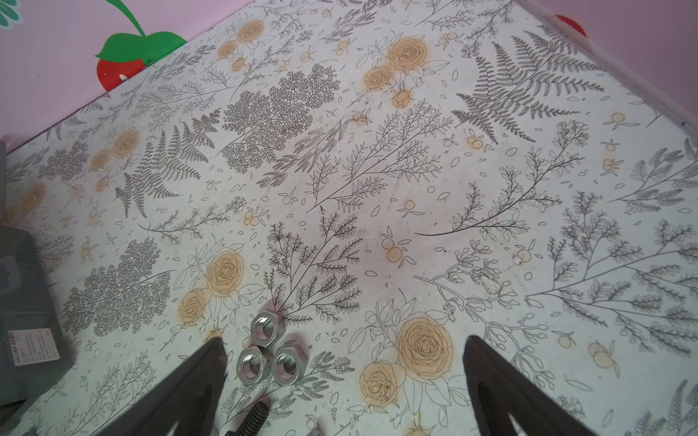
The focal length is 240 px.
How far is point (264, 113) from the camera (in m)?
0.29
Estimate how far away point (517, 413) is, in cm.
6.7
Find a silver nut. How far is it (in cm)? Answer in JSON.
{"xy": [289, 364], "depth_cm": 19.1}
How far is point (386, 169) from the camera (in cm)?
23.0
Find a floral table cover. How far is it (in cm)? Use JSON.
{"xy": [389, 170], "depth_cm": 22.9}
